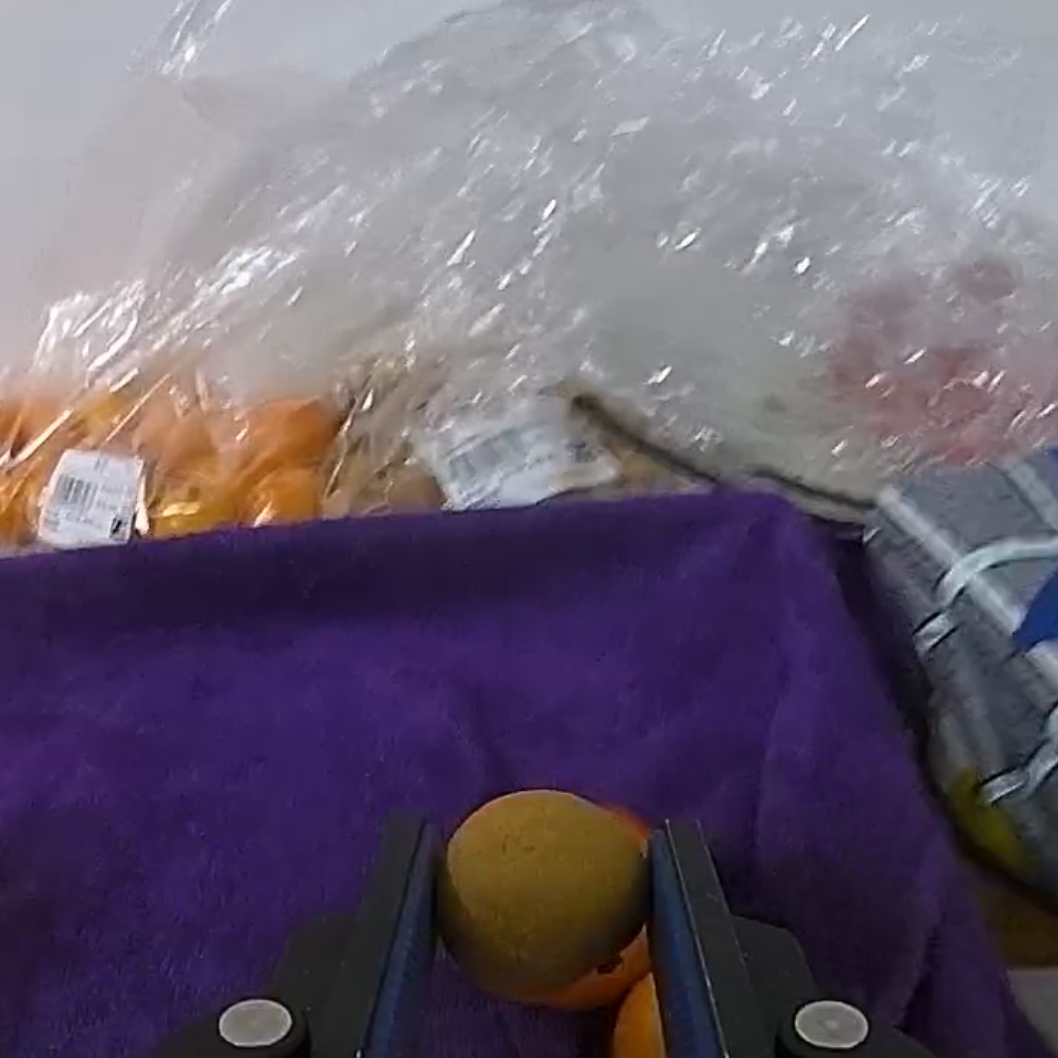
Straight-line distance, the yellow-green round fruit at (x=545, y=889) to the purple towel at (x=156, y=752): 7.0 inches.
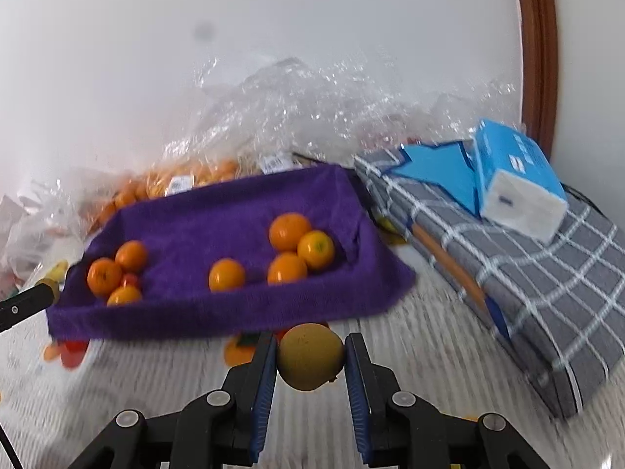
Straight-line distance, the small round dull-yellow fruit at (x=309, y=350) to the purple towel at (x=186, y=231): 12.2 inches.
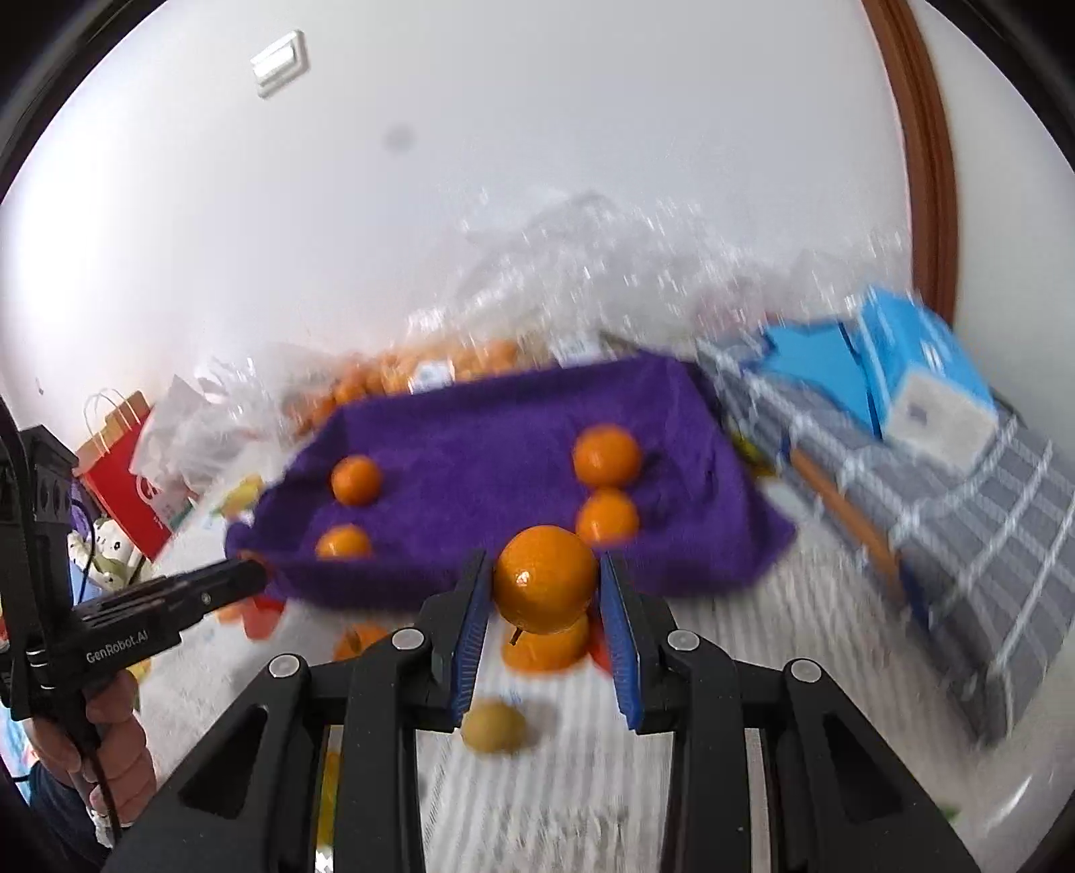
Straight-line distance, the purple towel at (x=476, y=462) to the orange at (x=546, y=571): 8.6 inches.
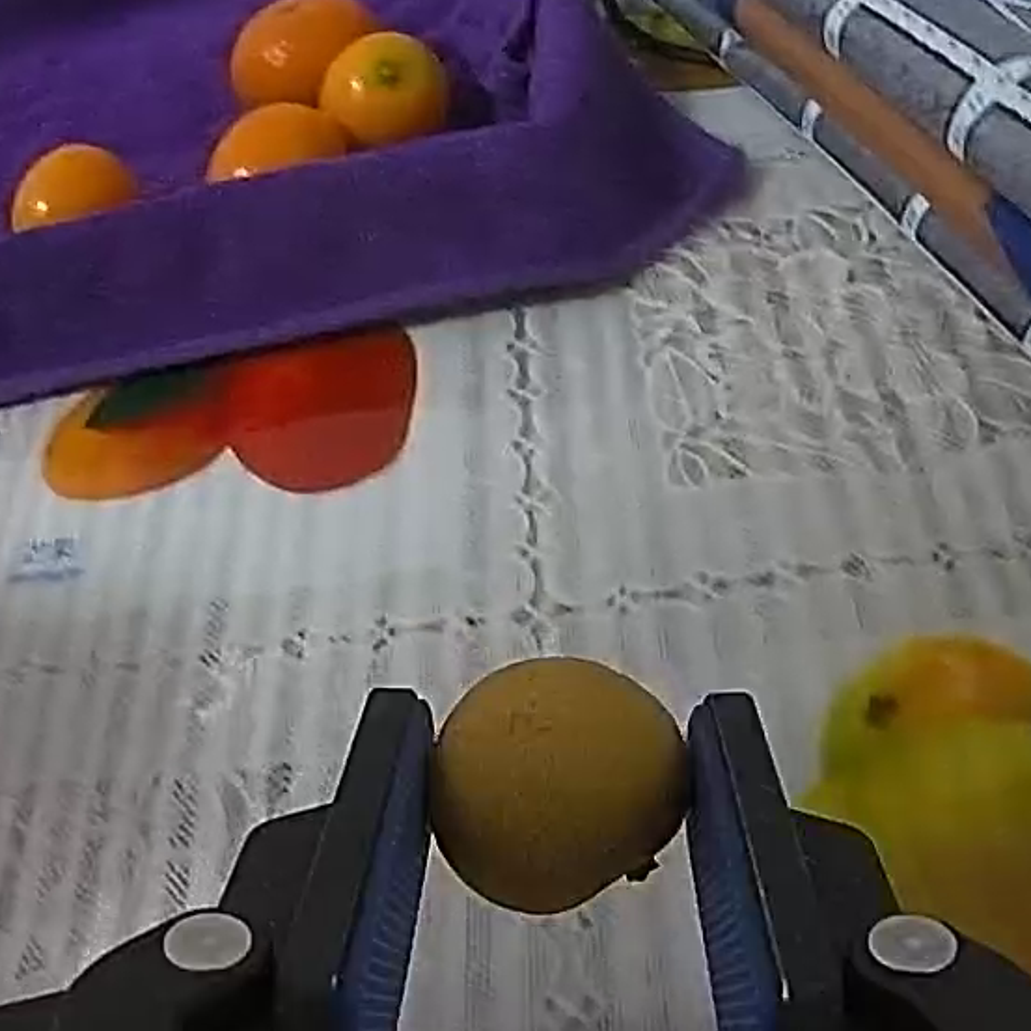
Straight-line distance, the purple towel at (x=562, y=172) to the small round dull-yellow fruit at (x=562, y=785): 5.9 inches.
